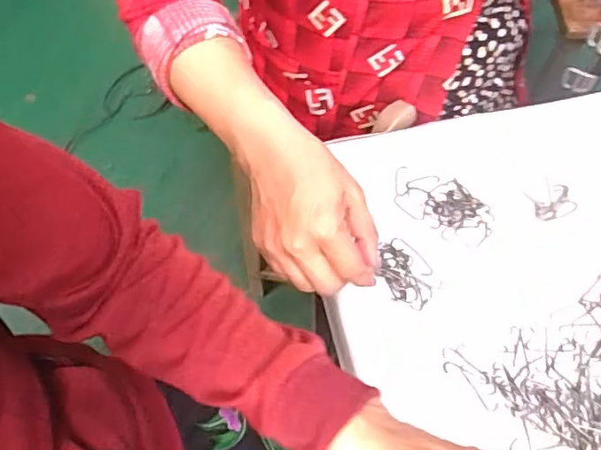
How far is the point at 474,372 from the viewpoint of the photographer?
1.403 ft

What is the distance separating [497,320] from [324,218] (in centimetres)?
20.5

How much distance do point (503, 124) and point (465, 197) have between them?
0.323 feet

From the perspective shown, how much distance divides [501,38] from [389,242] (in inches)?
11.43

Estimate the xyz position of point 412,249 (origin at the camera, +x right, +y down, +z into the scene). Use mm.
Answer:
(101, 23, 486)

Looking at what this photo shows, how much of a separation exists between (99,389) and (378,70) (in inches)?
16.40

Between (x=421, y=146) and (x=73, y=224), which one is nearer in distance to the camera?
(x=73, y=224)

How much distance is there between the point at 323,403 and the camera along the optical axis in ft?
0.935

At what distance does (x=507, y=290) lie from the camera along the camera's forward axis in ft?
1.524

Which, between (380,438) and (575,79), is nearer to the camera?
(380,438)

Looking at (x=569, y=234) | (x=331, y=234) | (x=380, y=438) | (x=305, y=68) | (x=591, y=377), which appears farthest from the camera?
(x=305, y=68)

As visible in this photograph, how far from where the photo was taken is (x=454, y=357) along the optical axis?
43.5 centimetres

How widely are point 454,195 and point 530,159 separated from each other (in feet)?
0.291

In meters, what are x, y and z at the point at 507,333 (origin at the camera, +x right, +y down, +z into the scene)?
(0.173, 0.091, 0.444)

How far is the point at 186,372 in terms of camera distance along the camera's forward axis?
1.075 feet

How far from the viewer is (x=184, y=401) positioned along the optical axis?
486 mm

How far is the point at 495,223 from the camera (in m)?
0.501

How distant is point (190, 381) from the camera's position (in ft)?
1.079

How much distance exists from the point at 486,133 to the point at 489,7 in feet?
0.468

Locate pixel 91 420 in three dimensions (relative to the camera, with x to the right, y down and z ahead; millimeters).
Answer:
(-139, 131, 360)

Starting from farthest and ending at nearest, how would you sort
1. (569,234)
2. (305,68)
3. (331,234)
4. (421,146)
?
1. (305,68)
2. (421,146)
3. (569,234)
4. (331,234)

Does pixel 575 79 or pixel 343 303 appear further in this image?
pixel 575 79

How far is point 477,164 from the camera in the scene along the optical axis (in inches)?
20.99
